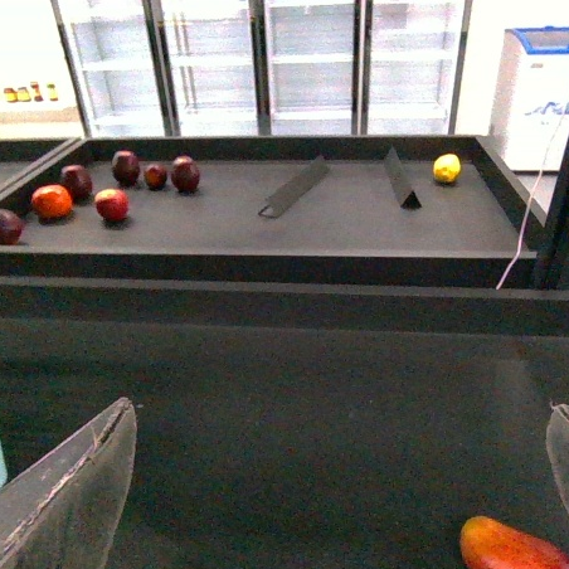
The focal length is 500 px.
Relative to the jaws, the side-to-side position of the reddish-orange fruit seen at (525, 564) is 0.189 m right.
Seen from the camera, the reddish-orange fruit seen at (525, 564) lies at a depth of 0.435 m.
